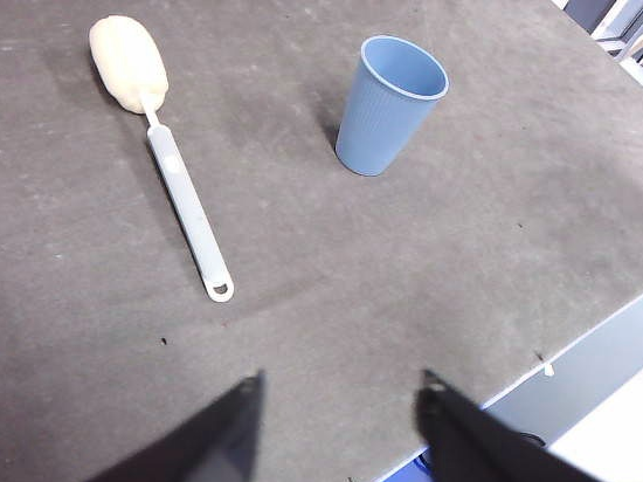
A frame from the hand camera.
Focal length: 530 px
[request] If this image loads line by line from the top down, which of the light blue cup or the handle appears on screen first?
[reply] The light blue cup
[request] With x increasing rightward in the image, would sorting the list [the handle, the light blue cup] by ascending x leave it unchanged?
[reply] Yes
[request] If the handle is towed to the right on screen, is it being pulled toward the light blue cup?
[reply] Yes
